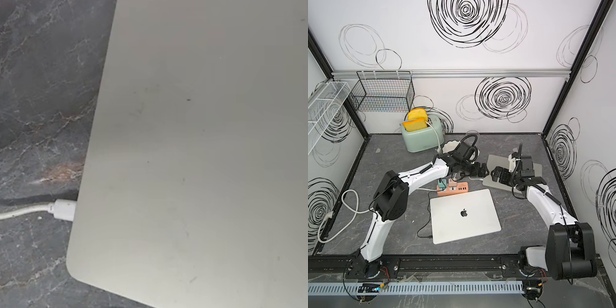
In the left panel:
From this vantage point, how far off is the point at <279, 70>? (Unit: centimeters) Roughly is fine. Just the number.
20

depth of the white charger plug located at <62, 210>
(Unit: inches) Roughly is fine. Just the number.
9

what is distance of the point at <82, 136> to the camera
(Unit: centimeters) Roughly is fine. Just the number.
25

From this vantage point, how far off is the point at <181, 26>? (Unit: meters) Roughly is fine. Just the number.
0.22

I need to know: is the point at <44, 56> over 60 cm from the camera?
Nope

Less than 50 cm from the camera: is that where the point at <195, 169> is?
Yep

